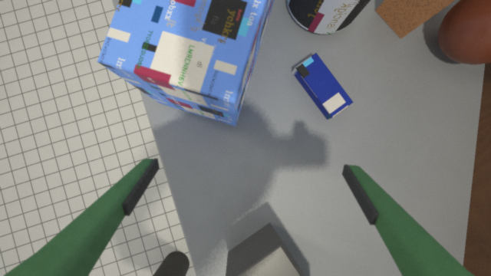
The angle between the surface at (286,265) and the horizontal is 0 deg.
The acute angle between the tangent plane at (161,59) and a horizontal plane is 0 deg.
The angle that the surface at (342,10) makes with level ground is 90 deg.
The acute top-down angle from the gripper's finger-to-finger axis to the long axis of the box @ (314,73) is 52 deg.
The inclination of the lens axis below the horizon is 86 deg.
